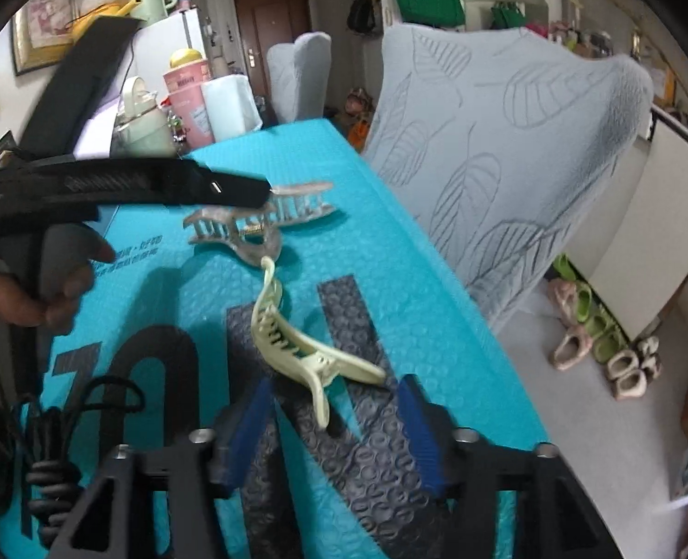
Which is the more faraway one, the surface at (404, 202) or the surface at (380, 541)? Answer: the surface at (404, 202)
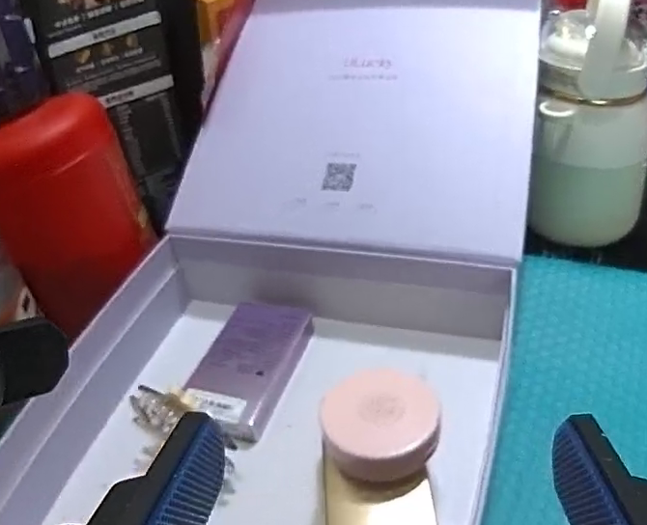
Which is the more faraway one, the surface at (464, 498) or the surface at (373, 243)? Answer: the surface at (373, 243)
